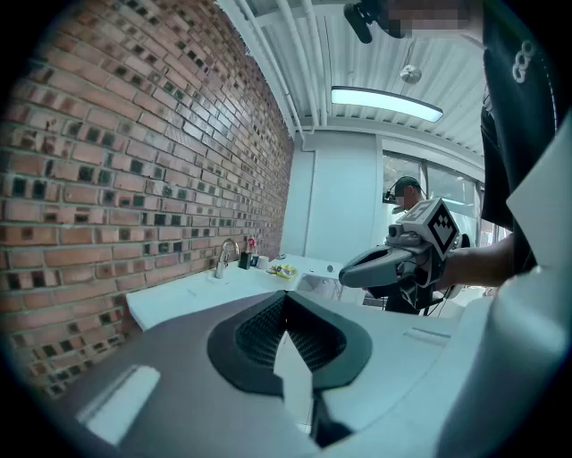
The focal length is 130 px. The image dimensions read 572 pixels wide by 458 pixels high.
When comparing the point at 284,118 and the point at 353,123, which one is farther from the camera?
the point at 353,123

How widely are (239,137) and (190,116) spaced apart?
0.399 metres

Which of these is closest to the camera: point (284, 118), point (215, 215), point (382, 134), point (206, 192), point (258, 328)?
point (258, 328)

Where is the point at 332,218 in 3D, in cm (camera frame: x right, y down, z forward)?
(68.1, -13.1, 193.8)

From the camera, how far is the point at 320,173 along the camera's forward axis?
77.61 inches

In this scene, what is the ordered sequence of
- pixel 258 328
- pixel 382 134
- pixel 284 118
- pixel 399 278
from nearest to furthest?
pixel 258 328 → pixel 399 278 → pixel 284 118 → pixel 382 134

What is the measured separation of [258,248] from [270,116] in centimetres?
138.9

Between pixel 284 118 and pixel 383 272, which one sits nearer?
pixel 383 272

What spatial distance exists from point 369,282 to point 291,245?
196.4 centimetres

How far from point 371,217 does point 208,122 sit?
83.21 inches

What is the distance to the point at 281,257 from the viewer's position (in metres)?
1.575

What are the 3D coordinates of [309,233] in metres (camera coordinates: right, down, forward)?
(0.358, 0.097, 2.023)

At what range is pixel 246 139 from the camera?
89.3 centimetres

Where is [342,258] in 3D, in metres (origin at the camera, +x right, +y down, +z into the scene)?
(0.846, 0.470, 1.902)

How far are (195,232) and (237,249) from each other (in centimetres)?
24.2

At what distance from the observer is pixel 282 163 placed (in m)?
1.714

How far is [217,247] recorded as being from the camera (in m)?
0.813

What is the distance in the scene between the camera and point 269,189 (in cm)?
145.2

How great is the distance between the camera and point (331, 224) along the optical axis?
6.373 feet

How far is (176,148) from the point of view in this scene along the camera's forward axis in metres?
0.437

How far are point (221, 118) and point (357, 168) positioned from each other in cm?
192.1

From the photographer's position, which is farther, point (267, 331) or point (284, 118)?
point (284, 118)

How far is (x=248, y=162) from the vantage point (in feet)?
3.250
